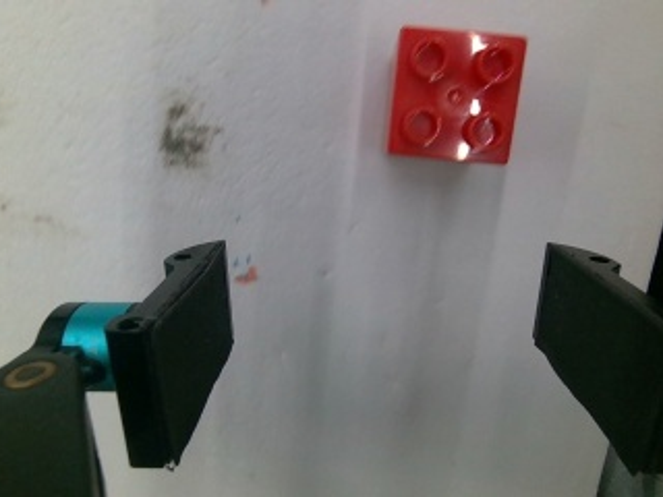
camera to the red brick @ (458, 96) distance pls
Estimated at 11.3 cm.
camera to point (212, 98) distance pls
Estimated at 15.6 cm.
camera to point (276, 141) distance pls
Estimated at 15.7 cm.
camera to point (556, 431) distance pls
Estimated at 16.8 cm.
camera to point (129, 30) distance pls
Estimated at 15.5 cm.
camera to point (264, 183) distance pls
Estimated at 15.9 cm.
